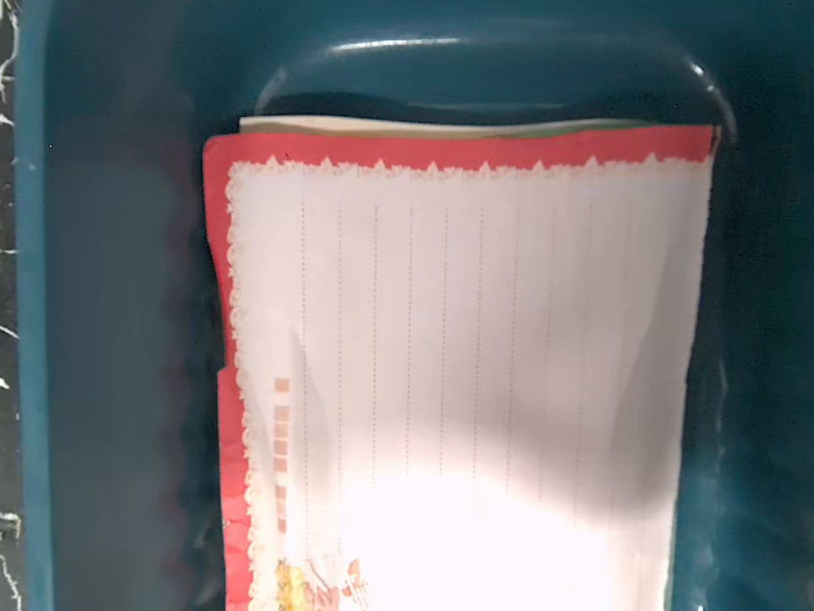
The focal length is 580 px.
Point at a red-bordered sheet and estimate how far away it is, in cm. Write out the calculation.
Position in the image: (461, 406)
Edge pixels: (219, 469), (678, 476)
Apparent size = √((678 − 219)² + (476 − 469)²) = 459 px
True size ≈ 11.8 cm
Distance from the camera = focal length × true size ÷ apparent size = 580 × 11.8 ÷ 459 = 14.9 cm
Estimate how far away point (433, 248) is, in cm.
14.7
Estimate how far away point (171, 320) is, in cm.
13.9
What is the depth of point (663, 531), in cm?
14.5
